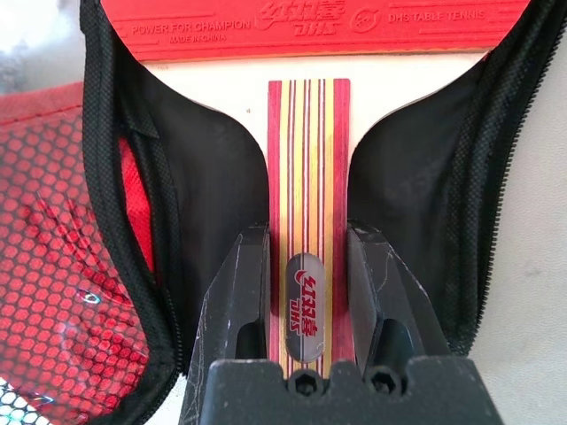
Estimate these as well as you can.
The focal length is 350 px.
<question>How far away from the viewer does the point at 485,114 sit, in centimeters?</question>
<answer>12.7 centimeters</answer>
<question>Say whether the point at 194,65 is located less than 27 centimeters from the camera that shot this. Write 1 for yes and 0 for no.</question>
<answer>1</answer>
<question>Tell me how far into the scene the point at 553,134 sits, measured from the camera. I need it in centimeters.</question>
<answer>12.6 centimeters</answer>
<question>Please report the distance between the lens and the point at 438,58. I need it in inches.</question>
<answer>4.5 inches</answer>
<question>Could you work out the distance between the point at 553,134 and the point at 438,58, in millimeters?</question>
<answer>53 millimeters</answer>
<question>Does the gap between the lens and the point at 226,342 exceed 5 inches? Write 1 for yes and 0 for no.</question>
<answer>0</answer>
